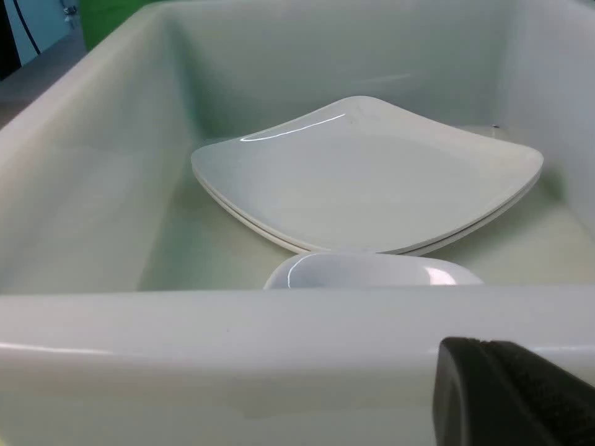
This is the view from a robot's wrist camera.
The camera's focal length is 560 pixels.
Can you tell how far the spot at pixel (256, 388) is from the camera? 13.9 cm
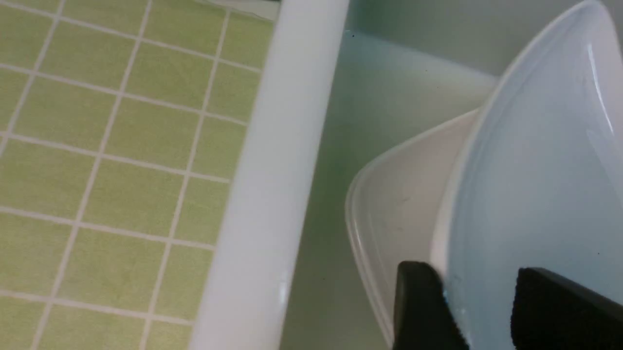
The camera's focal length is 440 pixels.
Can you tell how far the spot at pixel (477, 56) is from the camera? 29.7 cm
